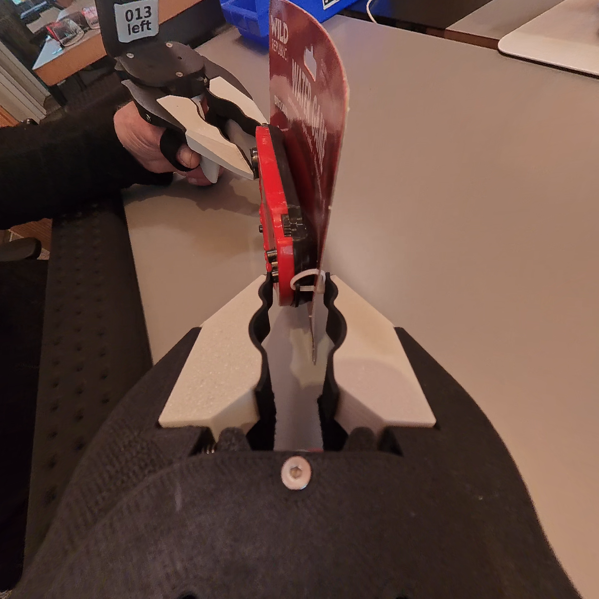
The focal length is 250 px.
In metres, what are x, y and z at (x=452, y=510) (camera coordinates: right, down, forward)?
(0.027, 0.037, 0.045)

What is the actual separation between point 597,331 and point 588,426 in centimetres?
5.7

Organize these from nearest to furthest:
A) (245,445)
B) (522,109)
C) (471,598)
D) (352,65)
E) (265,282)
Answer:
(471,598), (245,445), (265,282), (522,109), (352,65)

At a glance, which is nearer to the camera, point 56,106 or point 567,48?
point 567,48

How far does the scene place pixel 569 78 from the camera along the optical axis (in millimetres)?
250

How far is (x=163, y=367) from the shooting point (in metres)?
0.076

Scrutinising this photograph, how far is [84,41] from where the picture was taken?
1.774 feet

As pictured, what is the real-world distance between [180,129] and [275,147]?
0.355 feet

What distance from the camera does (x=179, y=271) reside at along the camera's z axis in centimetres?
27.0

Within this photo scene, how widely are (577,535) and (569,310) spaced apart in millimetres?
118

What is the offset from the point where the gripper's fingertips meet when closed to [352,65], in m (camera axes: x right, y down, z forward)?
(0.079, -0.336, 0.225)

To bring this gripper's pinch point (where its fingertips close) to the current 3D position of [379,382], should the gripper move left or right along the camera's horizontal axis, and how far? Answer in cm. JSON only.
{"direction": "right", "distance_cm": 2.3}

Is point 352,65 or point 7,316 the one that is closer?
point 7,316

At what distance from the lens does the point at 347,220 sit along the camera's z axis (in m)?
0.242

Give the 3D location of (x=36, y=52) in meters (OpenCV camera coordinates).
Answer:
(-3.587, -3.362, 3.421)

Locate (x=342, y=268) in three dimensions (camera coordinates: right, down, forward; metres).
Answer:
(0.037, -0.027, 0.218)

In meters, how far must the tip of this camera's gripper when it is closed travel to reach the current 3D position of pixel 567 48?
0.392

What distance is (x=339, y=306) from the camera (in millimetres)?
104

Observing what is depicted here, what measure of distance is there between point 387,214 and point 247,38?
612 millimetres

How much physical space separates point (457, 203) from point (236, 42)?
65.8 centimetres

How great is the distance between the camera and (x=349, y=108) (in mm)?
327

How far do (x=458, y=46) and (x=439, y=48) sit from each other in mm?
22

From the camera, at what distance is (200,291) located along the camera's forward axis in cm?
24.9

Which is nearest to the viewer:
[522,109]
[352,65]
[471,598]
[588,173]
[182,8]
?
[471,598]

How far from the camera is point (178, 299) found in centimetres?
25.2

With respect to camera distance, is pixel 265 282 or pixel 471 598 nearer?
pixel 471 598

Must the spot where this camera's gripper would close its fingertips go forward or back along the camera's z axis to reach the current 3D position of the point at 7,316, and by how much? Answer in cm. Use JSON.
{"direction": "forward", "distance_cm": 11.3}
